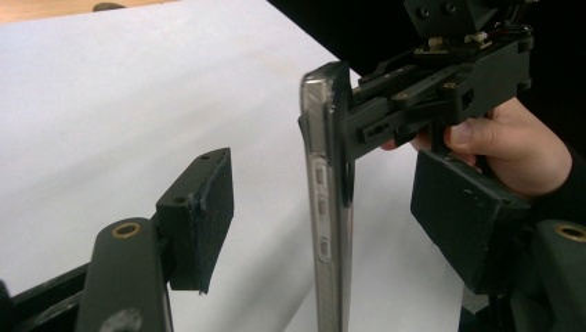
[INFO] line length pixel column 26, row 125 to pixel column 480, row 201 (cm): 29.5
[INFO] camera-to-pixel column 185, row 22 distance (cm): 39.1
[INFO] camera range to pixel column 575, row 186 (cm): 21.1
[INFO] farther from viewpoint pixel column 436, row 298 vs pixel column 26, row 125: pixel column 436, row 298
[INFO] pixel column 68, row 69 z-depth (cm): 27.2
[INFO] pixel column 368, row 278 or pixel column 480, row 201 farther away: pixel column 368, row 278
